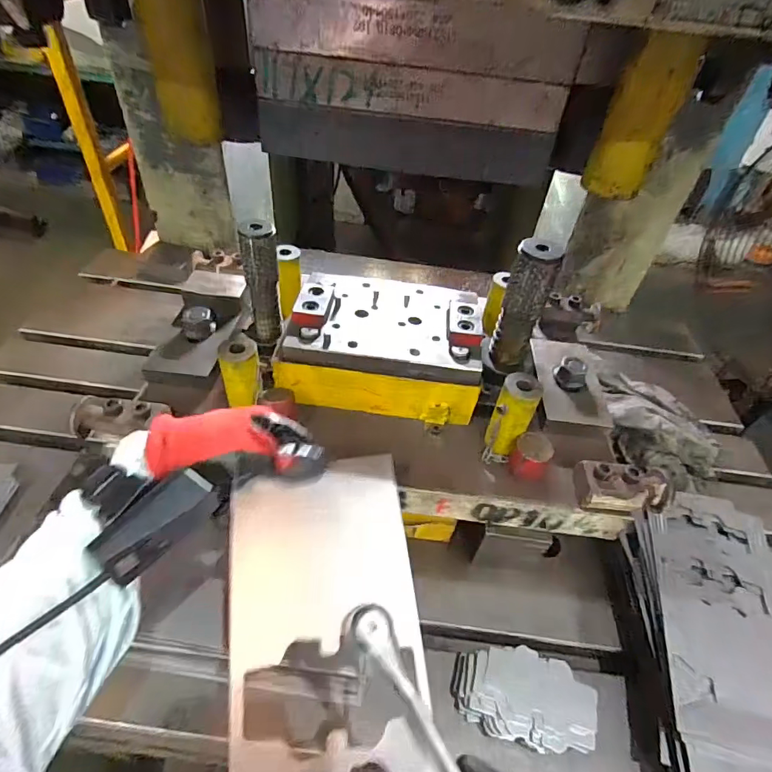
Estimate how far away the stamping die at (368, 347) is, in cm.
58.0
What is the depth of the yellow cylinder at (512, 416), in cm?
50.0
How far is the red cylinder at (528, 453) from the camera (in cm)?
48.7
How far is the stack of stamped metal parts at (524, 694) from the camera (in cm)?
45.4
